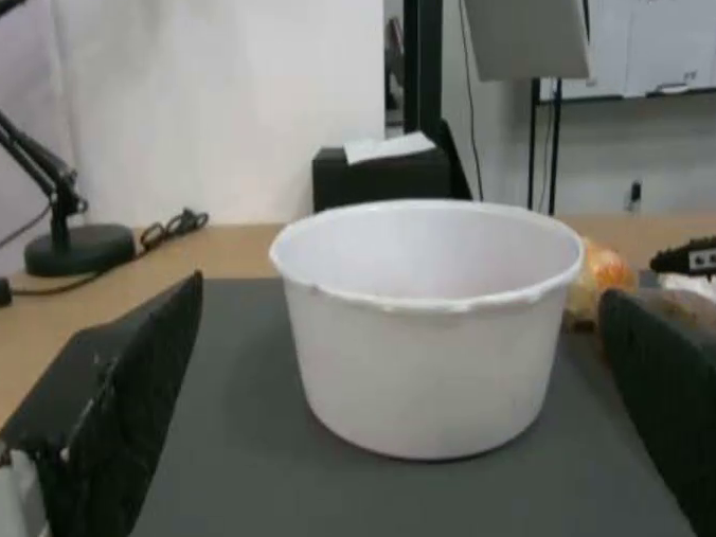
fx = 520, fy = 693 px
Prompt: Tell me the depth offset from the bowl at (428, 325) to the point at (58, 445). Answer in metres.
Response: approx. -0.213 m

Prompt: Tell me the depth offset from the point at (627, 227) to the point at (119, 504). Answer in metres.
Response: approx. -0.663 m

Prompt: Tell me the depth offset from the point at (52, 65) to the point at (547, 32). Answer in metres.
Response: approx. 0.965 m

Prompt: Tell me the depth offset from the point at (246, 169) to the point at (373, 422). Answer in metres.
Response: approx. -0.543 m

